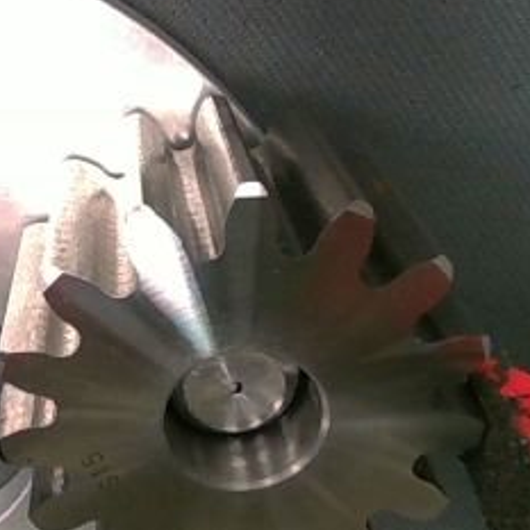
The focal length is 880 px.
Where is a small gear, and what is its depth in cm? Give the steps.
Location: (219, 399)
Edge pixels: (24, 246), (435, 515)
Apparent size = sqrt((435 - 24)^2 + (515 - 246)^2) = 491 px
Actual size ≈ 5.3 cm
Distance = focal length * actual size / apparent size = 880 * 5.3 / 491 = 9.5 cm
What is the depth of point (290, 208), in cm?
8.4
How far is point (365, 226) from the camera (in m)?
0.079
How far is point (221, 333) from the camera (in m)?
0.082
